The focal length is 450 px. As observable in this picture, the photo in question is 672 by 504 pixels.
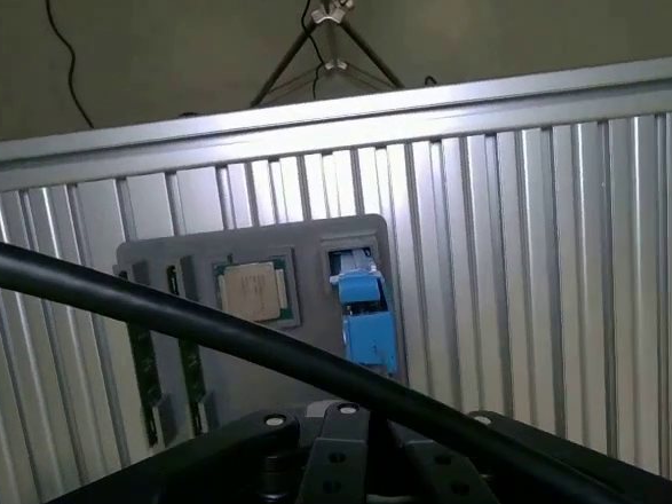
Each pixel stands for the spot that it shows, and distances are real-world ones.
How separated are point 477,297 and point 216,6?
1134 mm

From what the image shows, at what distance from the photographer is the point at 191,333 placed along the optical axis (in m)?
0.08

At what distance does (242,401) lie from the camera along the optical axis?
1.161 ft

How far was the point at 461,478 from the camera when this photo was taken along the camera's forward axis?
80 millimetres

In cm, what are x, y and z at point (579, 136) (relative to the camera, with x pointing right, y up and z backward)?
(17.8, 8.4, -32.9)

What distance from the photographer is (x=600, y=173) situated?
33.3cm

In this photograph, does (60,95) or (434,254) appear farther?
(60,95)

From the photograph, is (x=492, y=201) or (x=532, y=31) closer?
(x=492, y=201)

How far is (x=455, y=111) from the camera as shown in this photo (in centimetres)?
33.0

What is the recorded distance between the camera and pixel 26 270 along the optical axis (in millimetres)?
69

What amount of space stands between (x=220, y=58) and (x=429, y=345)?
1.07m

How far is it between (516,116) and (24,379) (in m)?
0.44

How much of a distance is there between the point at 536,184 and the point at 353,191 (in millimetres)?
135

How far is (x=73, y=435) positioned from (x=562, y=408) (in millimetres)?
400

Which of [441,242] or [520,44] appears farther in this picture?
[520,44]

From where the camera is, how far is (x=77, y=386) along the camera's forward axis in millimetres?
363

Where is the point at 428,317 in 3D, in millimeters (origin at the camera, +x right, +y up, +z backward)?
(71, -51, -345)

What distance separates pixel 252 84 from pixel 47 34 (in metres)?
0.56

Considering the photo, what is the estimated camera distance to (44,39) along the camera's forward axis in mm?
1173

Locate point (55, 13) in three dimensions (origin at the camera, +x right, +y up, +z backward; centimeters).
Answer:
(-73.1, 62.3, -116.6)

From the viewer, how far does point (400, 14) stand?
1186mm
